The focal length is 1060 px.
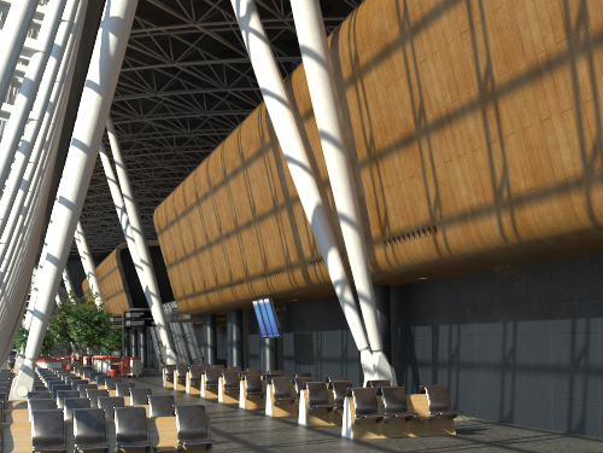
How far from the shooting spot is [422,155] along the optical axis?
19262 millimetres

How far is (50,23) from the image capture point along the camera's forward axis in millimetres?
8942

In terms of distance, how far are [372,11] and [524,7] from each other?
5.52m

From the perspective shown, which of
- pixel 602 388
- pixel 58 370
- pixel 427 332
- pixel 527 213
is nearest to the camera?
pixel 527 213

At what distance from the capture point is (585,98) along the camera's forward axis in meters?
14.0

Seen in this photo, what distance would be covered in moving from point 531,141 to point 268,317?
19468 millimetres

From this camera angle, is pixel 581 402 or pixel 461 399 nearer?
pixel 581 402

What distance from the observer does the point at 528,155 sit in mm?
15674

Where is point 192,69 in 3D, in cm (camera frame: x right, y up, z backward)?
(-636, 900, -6343)

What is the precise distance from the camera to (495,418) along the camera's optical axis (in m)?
21.2

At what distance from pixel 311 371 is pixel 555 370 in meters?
16.3

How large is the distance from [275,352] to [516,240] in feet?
72.1

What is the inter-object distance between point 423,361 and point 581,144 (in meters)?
11.5

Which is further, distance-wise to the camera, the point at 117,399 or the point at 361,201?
the point at 361,201

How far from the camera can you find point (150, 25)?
175 feet

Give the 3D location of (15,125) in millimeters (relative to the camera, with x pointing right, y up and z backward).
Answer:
(-2326, 810, -8778)

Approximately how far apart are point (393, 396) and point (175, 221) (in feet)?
92.0

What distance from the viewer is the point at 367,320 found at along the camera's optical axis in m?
22.9

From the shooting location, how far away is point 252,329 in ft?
142

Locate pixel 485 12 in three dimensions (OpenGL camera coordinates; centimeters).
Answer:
(267, 306, -1598)

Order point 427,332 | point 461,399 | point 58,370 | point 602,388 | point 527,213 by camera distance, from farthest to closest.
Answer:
point 58,370, point 427,332, point 461,399, point 602,388, point 527,213

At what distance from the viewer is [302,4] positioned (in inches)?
852
